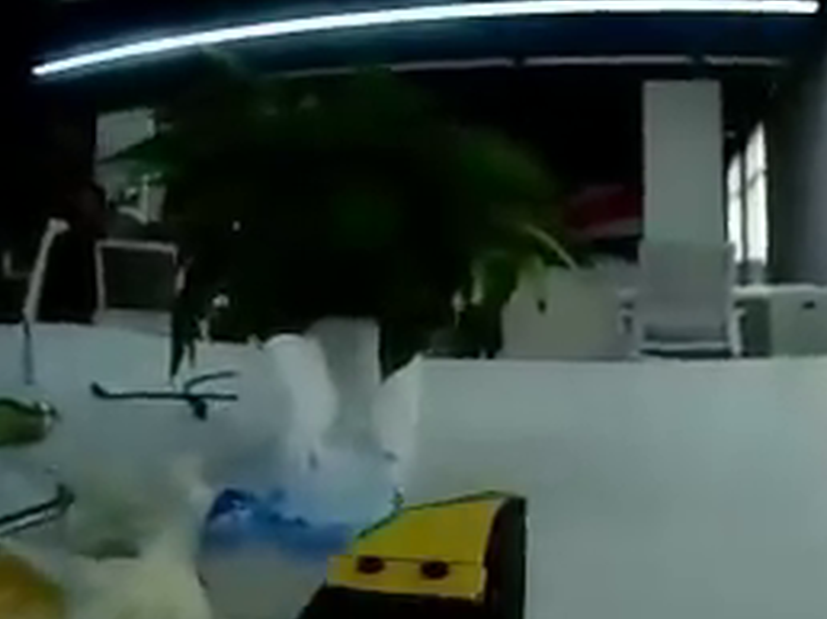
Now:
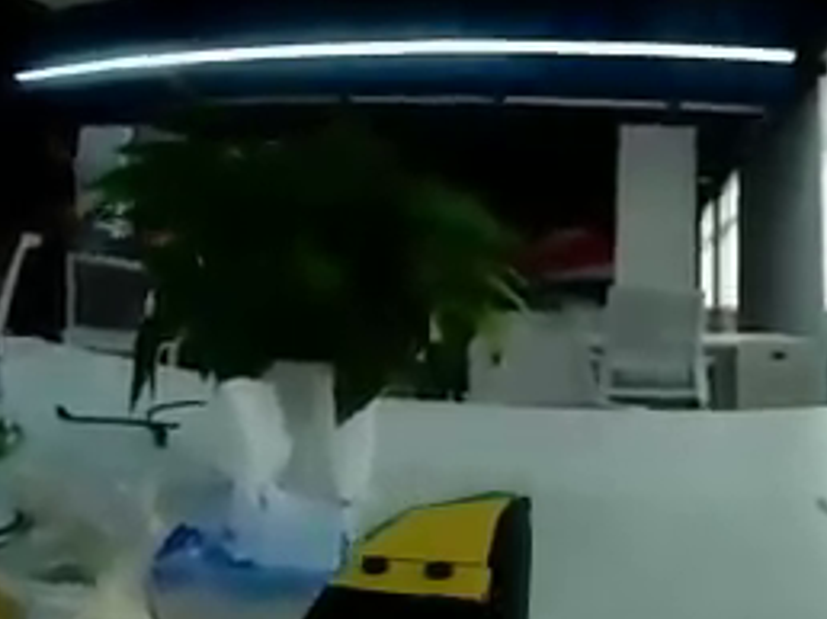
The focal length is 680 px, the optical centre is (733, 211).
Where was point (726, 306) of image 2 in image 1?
[755, 258]
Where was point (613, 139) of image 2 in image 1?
[637, 95]
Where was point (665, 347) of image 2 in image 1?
[696, 301]
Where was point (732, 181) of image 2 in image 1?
[758, 133]
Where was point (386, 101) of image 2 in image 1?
[408, 67]
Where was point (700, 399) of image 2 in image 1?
[732, 350]
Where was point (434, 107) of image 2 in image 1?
[456, 71]
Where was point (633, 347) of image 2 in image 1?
[664, 302]
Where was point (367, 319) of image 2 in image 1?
[410, 271]
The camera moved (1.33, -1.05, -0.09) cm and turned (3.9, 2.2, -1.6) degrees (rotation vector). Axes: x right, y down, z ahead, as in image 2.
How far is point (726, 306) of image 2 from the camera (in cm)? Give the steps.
Match in image 1: (755, 258)
Lens distortion: small
Corrected for the turn = (755, 258) rotated by (-3.9, -2.2, 1.6) degrees = (727, 305)
Disparity in x = 727 - 726 = 1 px, too small to triangulate
Depth by eye ≈ 574.9 cm
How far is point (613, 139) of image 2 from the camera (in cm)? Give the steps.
Match in image 1: (637, 95)
Lens distortion: small
Corrected for the turn = (637, 95) rotated by (-3.9, -2.2, 1.6) degrees = (614, 139)
Disparity in x = 614 - 613 = 1 px, too small to triangulate
Depth by eye ≈ 558.4 cm
